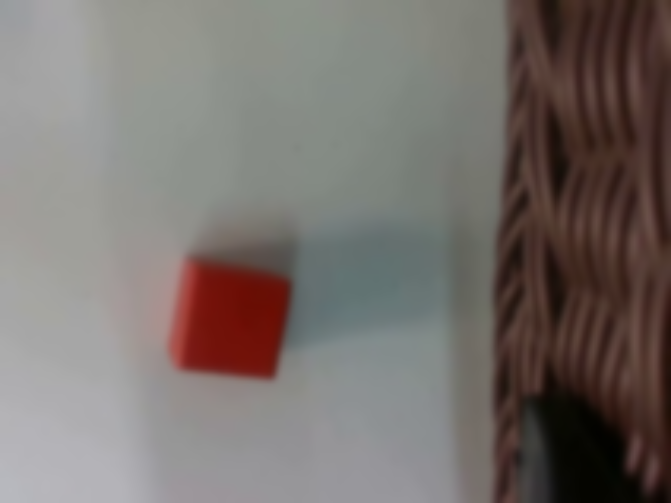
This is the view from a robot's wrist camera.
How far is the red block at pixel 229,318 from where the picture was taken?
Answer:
~0.184m
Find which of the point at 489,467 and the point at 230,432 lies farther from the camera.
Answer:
The point at 489,467
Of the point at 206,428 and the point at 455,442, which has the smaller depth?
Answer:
The point at 206,428
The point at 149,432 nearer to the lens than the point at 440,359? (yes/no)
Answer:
Yes
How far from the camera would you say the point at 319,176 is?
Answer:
~0.214m
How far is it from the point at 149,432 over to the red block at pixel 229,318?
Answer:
~0.049m
